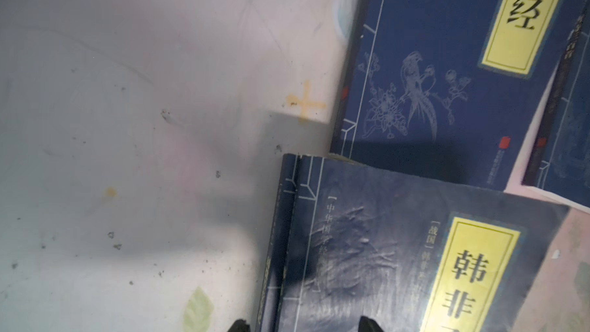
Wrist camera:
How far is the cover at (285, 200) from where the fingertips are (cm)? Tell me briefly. 5.5 centimetres, roughly.
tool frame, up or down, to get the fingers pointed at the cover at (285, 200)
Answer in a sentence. You'd move up.
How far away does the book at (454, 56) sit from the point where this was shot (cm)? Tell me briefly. Depth: 13.8 centimetres.
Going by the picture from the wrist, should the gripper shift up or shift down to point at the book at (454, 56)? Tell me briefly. Up.
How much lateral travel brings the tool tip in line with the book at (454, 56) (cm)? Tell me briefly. Estimate: 9.6 centimetres to the right.
